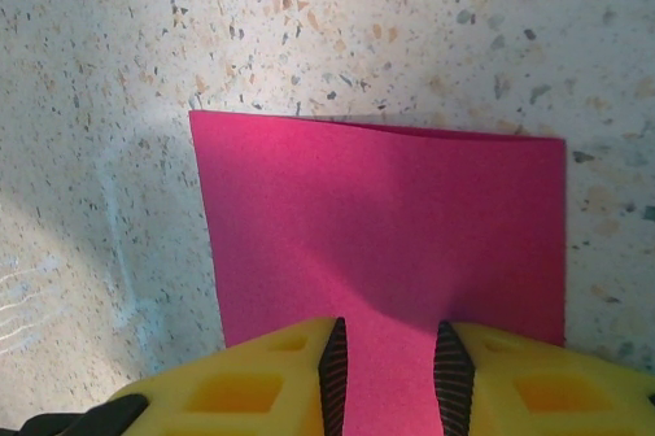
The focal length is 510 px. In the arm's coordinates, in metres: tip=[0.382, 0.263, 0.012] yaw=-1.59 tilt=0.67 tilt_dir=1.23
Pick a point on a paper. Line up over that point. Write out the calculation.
Paper: pixel (396, 231)
Where the gripper would land: (411, 328)
Error right in the image ≈ -0.003 m
Error up in the image ≈ 0.020 m
Image right, in the arm's axes = (cos(yaw), sin(yaw)) = (cos(-1.59), sin(-1.59)) = (-0.019, -1.000)
Image up, in the arm's axes = (-sin(yaw), cos(yaw)) = (1.000, -0.019)
Move = error right × image right + error up × image up = -0.003 × (-0.019, -1.000) + 0.020 × (1.000, -0.019) = (0.020, 0.003) m
New position = tip + move = (0.382, 0.263) + (0.020, 0.003) = (0.402, 0.266) m
Distance to move = √(0.020² + 0.003²) = 0.02022 m
Lined up already (within 0.02 m)? 0.02022 ≥ 0.02, so no
